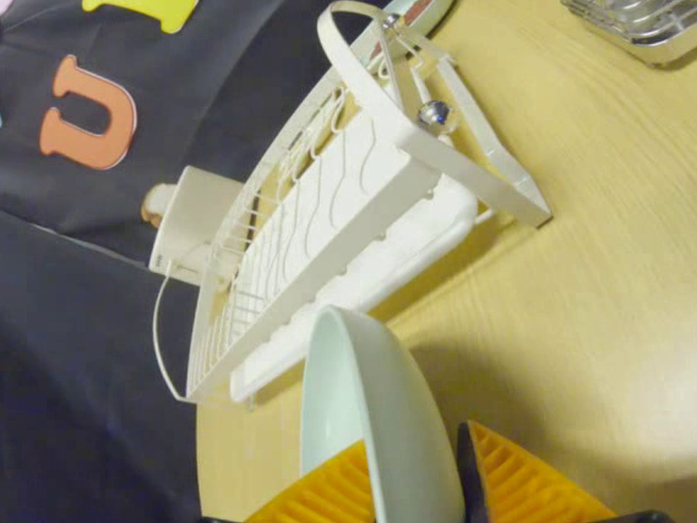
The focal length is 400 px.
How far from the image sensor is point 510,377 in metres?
0.15

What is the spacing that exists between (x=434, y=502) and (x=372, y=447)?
0.02 m

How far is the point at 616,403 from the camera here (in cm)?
10.6

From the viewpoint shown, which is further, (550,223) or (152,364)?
(152,364)

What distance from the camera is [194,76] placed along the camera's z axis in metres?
0.72

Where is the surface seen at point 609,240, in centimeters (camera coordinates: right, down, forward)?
(10.6, -1.1, 13.7)

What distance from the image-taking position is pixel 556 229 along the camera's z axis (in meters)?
0.16

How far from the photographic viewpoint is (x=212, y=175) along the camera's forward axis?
0.72 m

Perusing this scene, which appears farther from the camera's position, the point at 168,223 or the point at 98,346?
the point at 98,346

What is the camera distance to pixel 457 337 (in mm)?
190

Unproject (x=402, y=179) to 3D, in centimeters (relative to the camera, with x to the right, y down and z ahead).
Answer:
(1.9, -3.5, 14.2)

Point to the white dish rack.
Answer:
(321, 239)

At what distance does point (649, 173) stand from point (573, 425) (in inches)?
4.96

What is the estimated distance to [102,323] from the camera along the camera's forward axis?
103.5 cm

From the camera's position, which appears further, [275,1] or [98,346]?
[98,346]

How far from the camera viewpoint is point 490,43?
0.29 meters

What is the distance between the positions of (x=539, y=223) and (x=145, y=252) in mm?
1269

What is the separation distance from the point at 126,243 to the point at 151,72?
64.7cm
